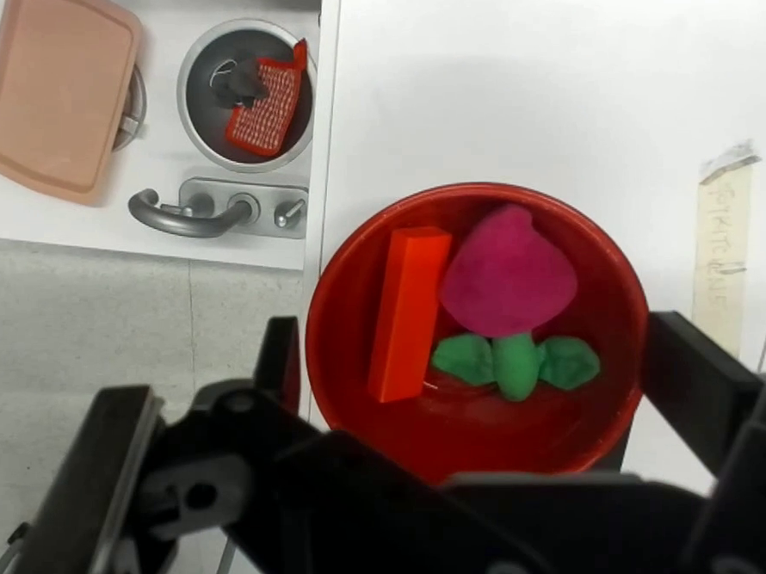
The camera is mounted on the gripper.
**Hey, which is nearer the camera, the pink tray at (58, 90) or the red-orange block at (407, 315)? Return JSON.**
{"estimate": "red-orange block"}

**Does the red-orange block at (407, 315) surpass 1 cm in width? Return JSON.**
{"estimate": true}

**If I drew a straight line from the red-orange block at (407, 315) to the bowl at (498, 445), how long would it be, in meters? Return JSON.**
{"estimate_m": 0.080}

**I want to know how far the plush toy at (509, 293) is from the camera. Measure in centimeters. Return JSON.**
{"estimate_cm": 30.3}

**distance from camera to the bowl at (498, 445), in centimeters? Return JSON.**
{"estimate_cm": 31.9}

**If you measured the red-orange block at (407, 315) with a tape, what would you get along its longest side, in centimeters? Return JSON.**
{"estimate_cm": 9.2}

